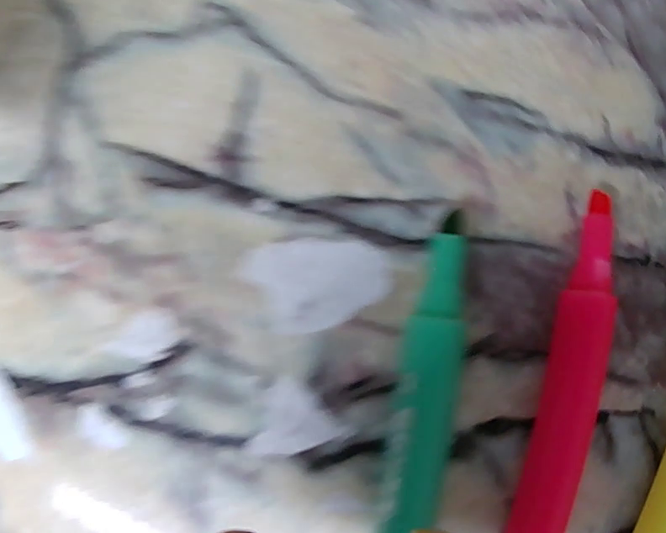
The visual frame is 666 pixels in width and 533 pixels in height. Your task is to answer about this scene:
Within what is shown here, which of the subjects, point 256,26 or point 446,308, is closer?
point 446,308

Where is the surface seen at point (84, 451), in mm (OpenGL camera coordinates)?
(-72, -54, -146)

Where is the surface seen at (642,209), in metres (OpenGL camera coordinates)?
(0.083, 0.014, -0.134)

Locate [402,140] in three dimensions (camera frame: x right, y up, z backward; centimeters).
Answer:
(1.8, 3.2, -14.4)

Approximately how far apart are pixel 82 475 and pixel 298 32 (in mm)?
143

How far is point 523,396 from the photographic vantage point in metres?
0.133

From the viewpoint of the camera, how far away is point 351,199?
144 mm

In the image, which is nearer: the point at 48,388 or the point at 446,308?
the point at 446,308

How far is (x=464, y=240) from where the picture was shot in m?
0.139

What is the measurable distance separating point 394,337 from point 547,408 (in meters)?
0.042

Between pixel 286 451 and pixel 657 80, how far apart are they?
0.146 m

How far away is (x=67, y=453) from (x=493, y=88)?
159 millimetres

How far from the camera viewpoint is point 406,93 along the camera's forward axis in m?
0.145

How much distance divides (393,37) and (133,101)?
0.255 feet

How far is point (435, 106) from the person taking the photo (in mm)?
144

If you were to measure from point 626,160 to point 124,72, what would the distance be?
148 mm

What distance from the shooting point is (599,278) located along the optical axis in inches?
4.82

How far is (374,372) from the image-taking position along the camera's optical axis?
0.138 metres

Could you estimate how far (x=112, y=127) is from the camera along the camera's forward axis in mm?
154

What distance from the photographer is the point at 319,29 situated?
5.90 inches
